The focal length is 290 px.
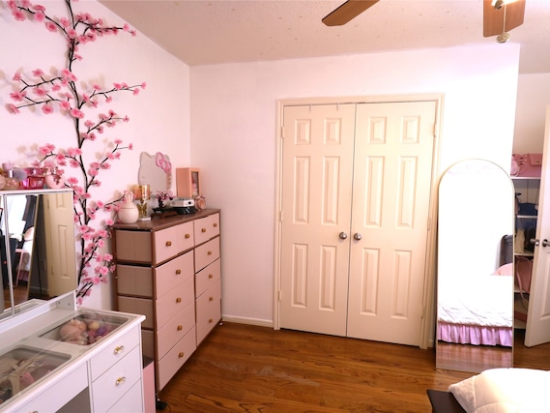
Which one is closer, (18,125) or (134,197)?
(18,125)

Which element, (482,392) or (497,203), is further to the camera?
(497,203)

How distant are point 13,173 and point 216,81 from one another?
6.17ft

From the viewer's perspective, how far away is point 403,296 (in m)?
2.51

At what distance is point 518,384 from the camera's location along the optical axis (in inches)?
44.4

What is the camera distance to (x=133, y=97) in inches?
80.5

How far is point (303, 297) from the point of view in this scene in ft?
8.90

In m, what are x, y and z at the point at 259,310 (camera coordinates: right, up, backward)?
(-0.15, -1.01, -2.83)

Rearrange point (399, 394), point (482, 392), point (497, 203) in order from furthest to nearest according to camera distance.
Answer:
point (497, 203)
point (399, 394)
point (482, 392)

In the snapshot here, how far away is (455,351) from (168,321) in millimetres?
2180

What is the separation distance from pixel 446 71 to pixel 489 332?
208cm

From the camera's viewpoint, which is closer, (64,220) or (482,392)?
(482,392)

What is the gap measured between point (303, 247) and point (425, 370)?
51.6 inches

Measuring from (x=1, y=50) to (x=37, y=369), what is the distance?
1.32 m

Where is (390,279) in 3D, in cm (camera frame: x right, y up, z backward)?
(99, -62, -252)

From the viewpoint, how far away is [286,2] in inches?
67.4

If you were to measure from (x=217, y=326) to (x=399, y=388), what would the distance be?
161 centimetres

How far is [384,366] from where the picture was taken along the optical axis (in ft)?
7.42

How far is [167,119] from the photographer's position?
245 centimetres

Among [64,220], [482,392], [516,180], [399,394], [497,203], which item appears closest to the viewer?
[482,392]

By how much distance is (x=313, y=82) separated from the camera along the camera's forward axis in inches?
99.1

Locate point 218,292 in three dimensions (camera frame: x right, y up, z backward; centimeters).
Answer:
(-53, -81, -276)

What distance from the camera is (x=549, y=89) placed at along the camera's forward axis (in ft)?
9.19
